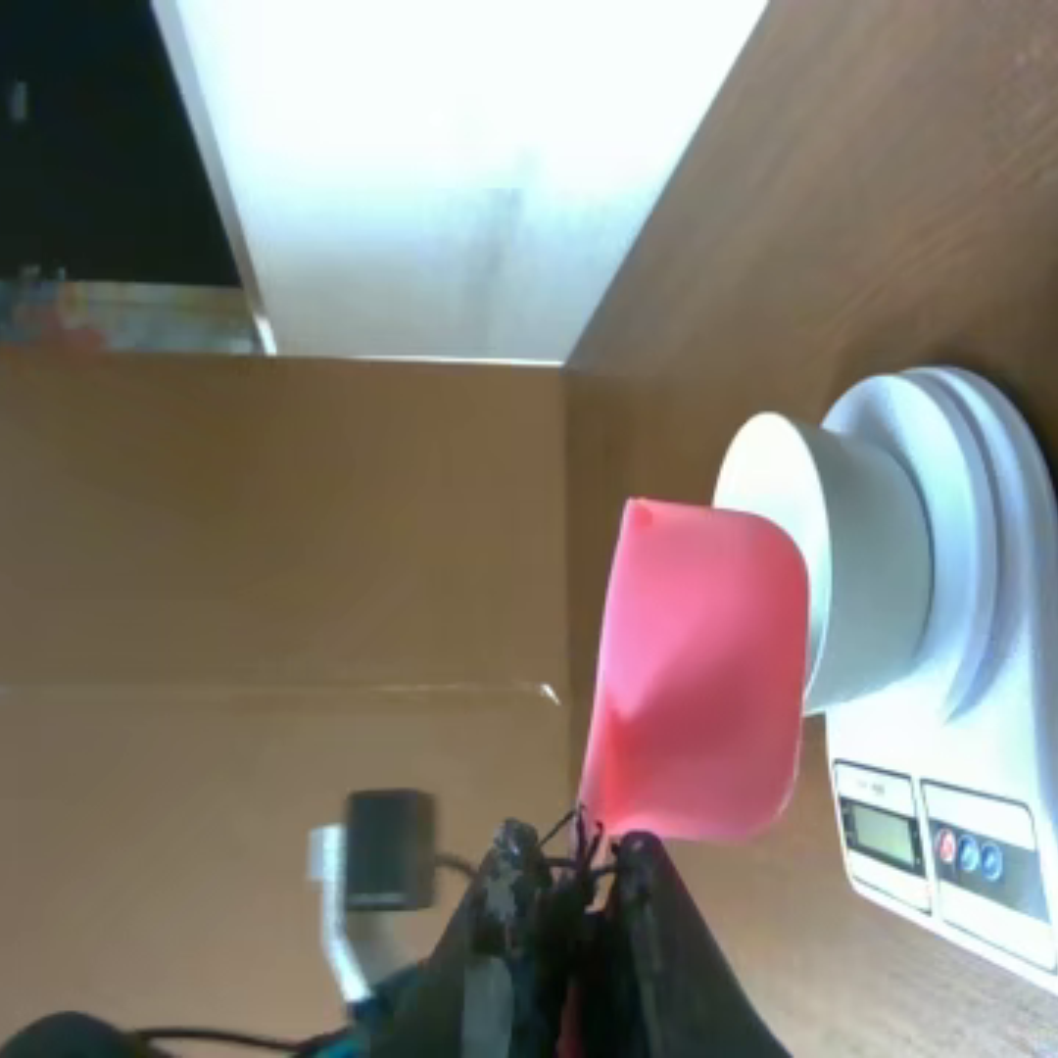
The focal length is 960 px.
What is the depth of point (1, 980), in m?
0.988
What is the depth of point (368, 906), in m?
0.334
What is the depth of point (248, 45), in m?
0.641
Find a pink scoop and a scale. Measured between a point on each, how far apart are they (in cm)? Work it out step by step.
Pink scoop: pixel (695, 745), depth ≈ 10.5 cm
Scale: pixel (953, 777), depth ≈ 35.1 cm
Offset in the image plane ≈ 13.9 cm
Depth offset = 35.1 - 10.5 = 24.6 cm
Straight-line distance = sqrt(offset in the image plane^2 + depth offset^2) = sqrt(13.9^2 + 24.6^2) = 28.3 cm
